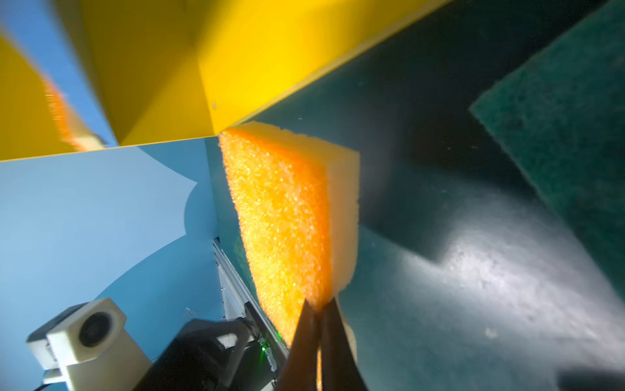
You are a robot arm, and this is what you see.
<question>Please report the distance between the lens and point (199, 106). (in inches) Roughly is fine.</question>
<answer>13</answer>
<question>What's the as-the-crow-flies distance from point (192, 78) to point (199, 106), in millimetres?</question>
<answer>38</answer>
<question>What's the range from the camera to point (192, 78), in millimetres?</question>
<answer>334</answer>
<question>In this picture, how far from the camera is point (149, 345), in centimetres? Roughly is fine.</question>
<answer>58</answer>
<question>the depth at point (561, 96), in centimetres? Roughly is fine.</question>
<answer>7</answer>
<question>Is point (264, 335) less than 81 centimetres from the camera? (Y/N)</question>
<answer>Y</answer>
